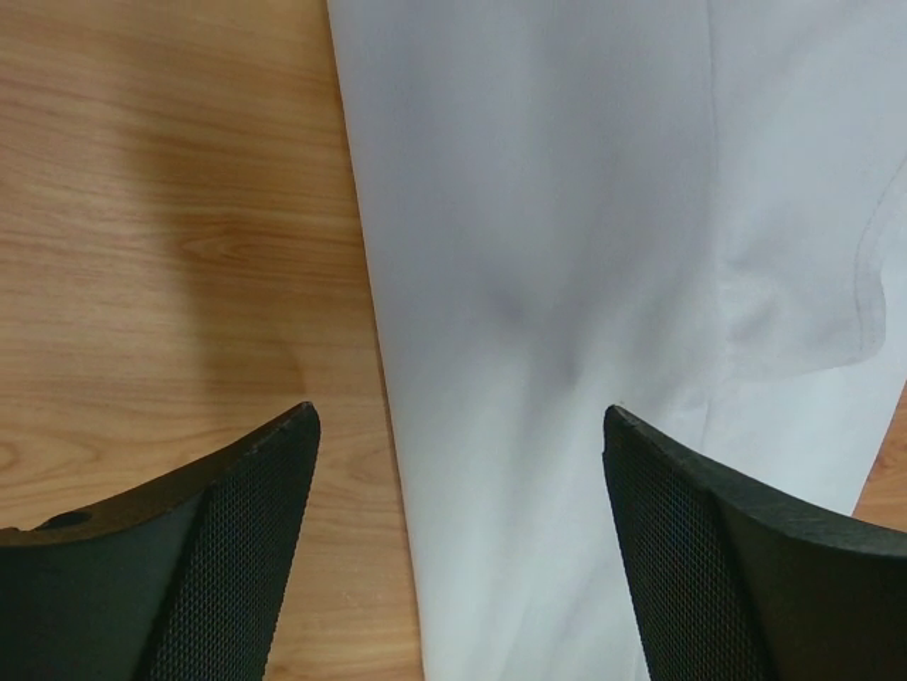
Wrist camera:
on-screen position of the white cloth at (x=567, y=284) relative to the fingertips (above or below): above
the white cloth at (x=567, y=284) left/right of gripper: right
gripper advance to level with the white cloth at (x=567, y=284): 0.041m
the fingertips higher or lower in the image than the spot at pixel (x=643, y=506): higher
